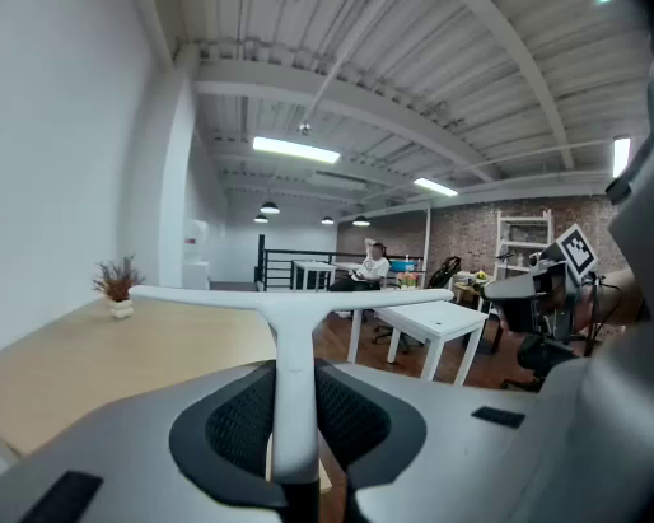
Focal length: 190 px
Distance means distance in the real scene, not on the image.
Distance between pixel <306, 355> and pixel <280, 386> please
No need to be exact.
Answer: 2 cm
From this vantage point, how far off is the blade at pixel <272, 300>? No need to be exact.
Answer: 11 cm
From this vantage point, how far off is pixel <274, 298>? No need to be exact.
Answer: 11 cm
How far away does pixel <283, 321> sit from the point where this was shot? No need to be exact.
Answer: 11 cm
